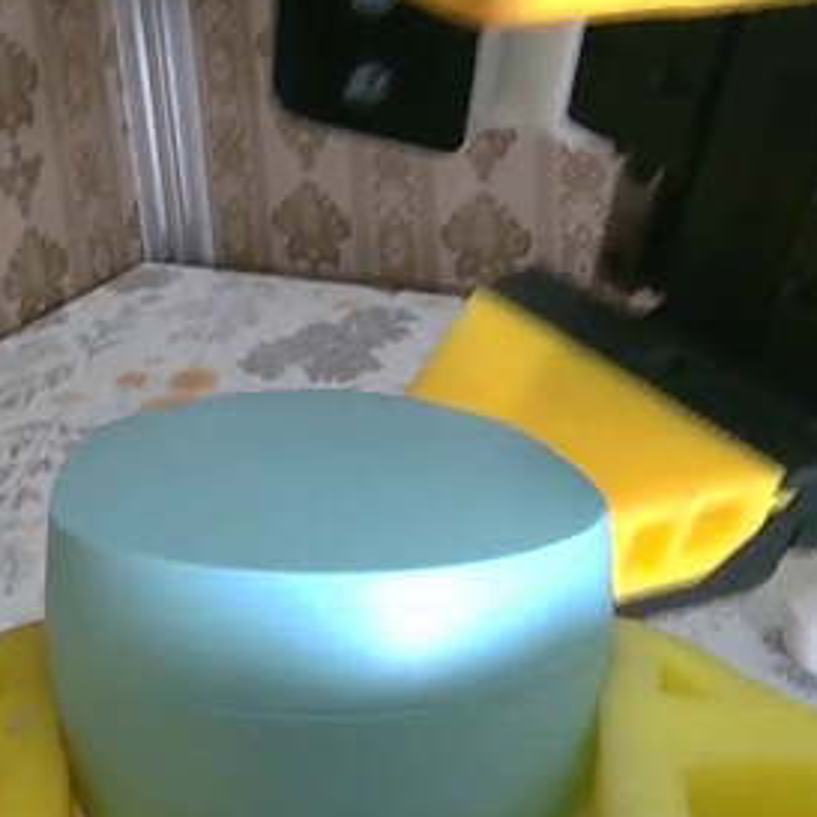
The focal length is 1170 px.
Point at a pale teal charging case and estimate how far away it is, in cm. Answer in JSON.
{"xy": [330, 603], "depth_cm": 6.3}
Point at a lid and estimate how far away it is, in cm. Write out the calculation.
Location: (258, 549)
Edge pixels: (49, 550), (609, 550)
Apparent size = 609 − 49 = 560 px
Real size ≈ 3.5 cm
Distance = focal length × real size ÷ apparent size = 1170 × 3.5 ÷ 560 = 7.3 cm
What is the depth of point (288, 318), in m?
0.780
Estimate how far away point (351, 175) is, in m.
0.868
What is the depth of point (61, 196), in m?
0.845
